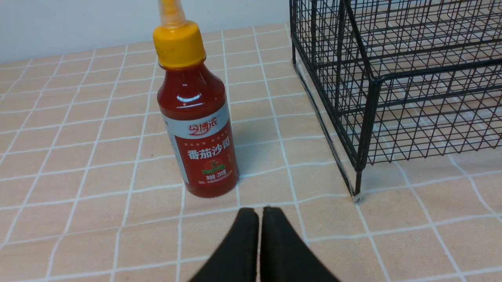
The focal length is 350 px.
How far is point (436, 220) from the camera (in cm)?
28.1
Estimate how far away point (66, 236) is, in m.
0.298
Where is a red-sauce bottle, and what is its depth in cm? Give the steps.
Pixel: (190, 96)
Endpoints: (158, 103), (224, 91)
Apparent span = √((224 − 158)² + (103 − 91)²) = 67 px
Physical span ≈ 4.8 cm
Depth = focal length × physical span / apparent span = 350 × 4.8 / 67 = 25.1 cm
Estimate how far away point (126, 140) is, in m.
0.390
